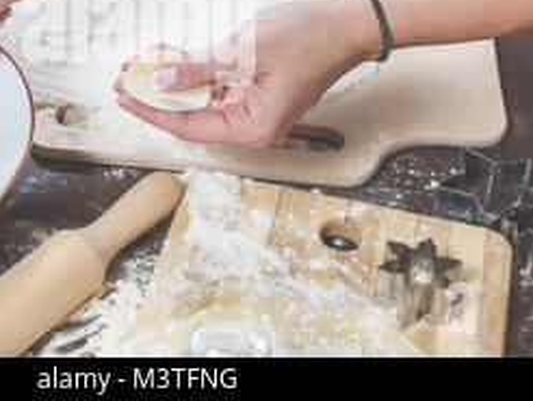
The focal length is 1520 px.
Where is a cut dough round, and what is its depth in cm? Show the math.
Location: (152, 92)
Edges: (128, 68), (206, 105)
Size in pixels = √((206 - 128)² + (105 - 68)²) = 86 px
Physical size ≈ 6.4 cm
Depth = focal length × physical size / size in pixels = 1520 × 6.4 / 86 = 113.1 cm
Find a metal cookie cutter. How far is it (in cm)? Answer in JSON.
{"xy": [497, 204], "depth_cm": 110.5}
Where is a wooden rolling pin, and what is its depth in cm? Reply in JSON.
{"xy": [48, 280], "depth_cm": 98.4}
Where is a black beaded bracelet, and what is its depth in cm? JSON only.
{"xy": [380, 16], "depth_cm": 109.7}
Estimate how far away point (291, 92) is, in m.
1.089
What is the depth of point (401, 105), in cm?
117.5
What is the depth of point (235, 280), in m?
1.012
